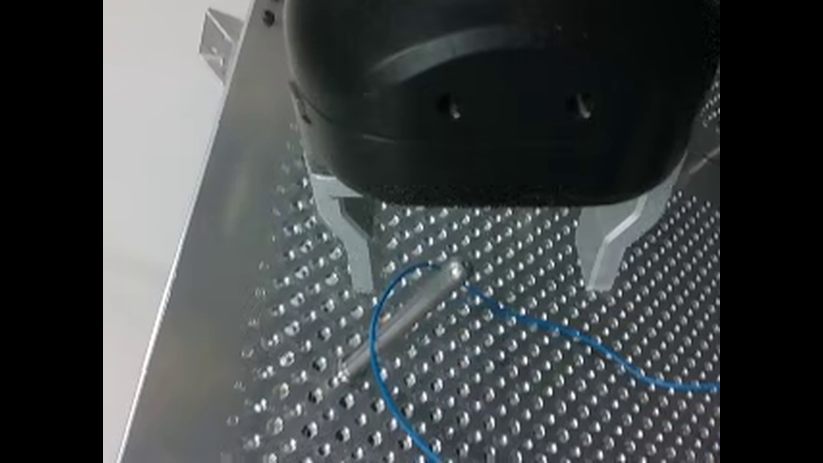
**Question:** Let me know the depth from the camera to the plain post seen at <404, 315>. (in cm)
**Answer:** 28.5 centimeters

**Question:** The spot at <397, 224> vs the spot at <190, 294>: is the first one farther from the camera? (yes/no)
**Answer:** Yes

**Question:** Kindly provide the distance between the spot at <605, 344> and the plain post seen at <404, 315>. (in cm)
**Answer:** 24.4 centimeters

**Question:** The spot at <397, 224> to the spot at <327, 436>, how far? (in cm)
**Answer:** 16.2 centimeters

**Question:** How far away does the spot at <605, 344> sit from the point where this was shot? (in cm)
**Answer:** 46.3 centimeters

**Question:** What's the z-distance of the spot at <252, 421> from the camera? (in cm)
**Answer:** 33.2 centimeters

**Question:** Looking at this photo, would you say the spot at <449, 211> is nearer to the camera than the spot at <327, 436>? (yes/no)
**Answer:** No

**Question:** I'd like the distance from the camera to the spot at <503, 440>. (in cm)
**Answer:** 39.0 centimeters

